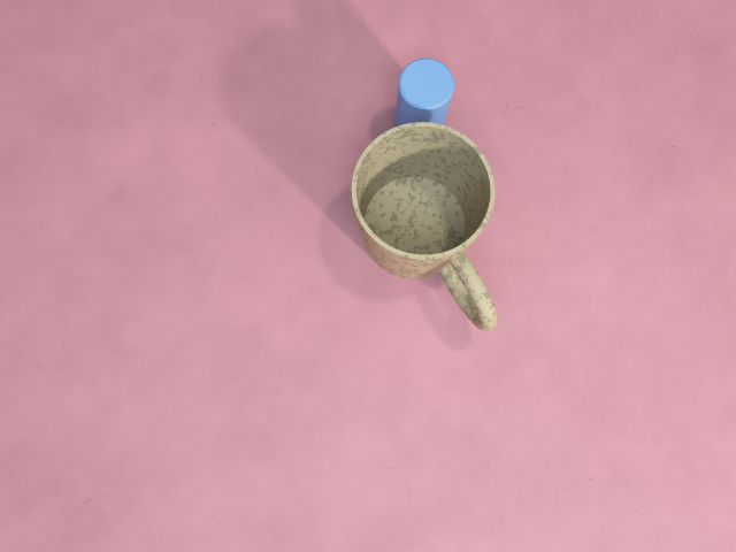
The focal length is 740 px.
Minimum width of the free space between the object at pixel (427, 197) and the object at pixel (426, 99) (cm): 1.4
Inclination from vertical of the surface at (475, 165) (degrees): 3
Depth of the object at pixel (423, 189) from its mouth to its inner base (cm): 6.8
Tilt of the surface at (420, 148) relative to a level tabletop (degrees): 87
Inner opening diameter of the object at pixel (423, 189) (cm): 7.0
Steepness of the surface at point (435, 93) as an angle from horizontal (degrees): 0
